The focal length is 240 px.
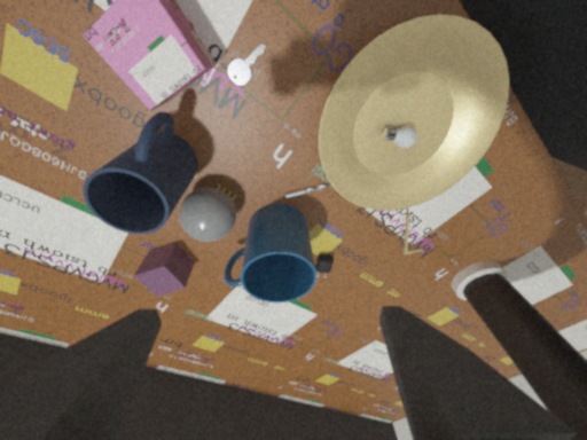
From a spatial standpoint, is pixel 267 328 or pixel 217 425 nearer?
pixel 267 328

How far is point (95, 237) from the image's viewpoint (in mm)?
350

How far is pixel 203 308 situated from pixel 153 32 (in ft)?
1.389

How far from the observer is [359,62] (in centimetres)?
22.6

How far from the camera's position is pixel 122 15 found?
0.175 metres

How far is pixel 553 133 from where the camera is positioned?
84.9 cm

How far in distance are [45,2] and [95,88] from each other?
0.066m

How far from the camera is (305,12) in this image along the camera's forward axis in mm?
219

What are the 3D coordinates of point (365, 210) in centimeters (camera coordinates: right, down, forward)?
(10.4, -1.4, 35.0)

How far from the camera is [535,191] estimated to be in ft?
1.147

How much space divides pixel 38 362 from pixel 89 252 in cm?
31.6

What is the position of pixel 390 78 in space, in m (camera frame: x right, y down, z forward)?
(0.100, -0.146, 0.250)

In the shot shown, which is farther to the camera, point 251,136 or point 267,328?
point 267,328

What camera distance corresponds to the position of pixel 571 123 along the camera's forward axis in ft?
2.410

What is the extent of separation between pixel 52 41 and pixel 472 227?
557mm

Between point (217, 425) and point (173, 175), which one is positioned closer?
point (173, 175)

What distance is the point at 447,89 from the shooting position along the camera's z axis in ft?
0.852
